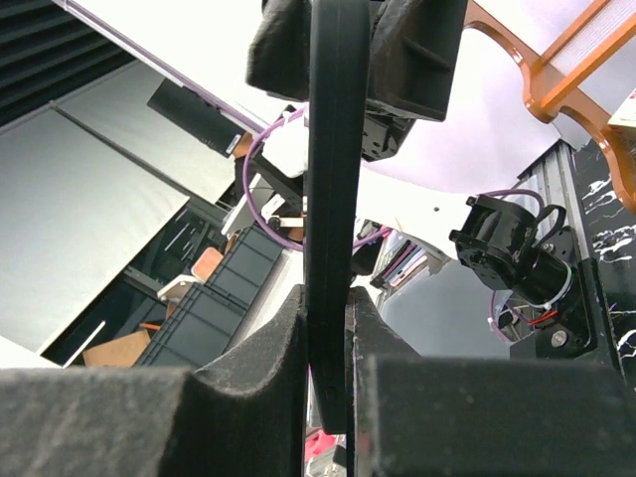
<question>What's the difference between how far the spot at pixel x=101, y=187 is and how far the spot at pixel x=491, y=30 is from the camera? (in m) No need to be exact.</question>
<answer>Approximately 2.4 m</answer>
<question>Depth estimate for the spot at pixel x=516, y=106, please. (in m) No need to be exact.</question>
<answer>Approximately 0.7 m</answer>
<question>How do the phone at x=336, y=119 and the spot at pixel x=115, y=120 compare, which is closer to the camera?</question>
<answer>The phone at x=336, y=119</answer>
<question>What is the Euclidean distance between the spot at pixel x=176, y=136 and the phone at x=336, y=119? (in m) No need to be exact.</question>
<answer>Approximately 3.6 m</answer>
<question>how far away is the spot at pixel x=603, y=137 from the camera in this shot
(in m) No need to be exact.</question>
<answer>Approximately 0.5 m</answer>
